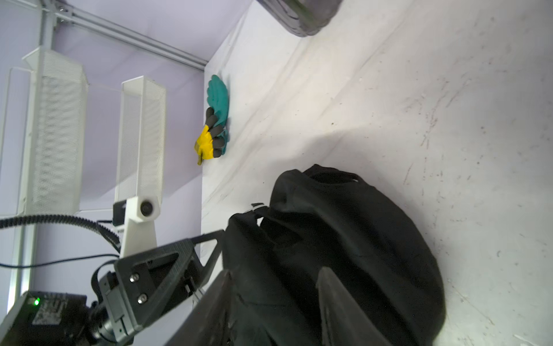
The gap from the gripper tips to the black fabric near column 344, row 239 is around 0.097 m.
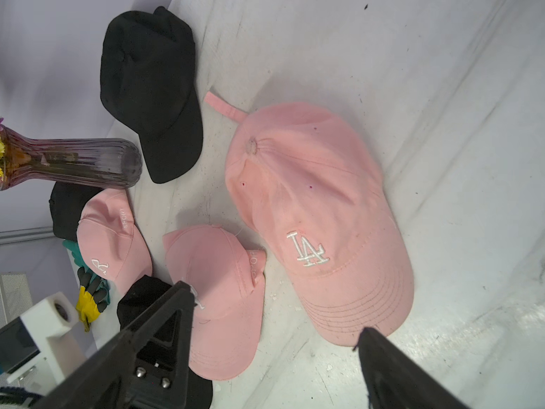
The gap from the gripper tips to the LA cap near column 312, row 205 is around 0.152 m.
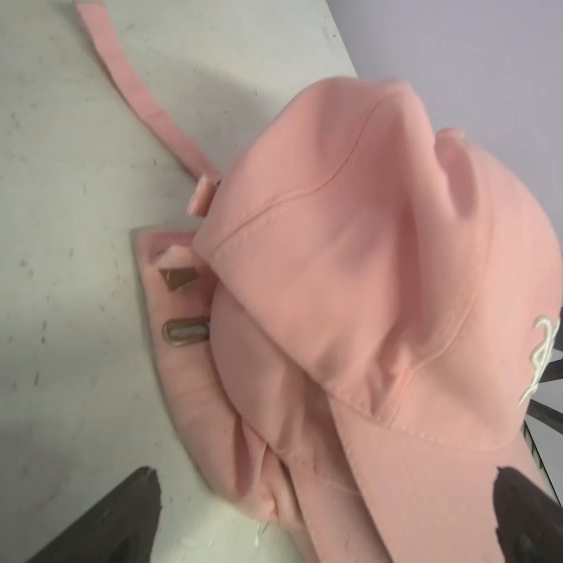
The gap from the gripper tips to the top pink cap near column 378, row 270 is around 0.066 m.
